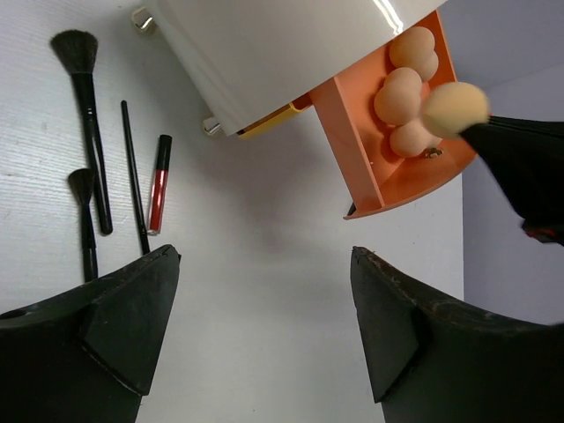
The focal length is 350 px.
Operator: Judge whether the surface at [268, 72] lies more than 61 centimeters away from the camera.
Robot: No.
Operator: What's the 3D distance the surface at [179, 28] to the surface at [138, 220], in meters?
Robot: 0.181 meters.
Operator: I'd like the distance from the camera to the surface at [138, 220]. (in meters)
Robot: 0.347 meters.
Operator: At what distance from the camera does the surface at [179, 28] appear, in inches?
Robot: 10.7 inches.
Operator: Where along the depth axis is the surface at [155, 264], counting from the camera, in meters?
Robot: 0.122 meters.
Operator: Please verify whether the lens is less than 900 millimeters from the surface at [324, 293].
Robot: Yes.
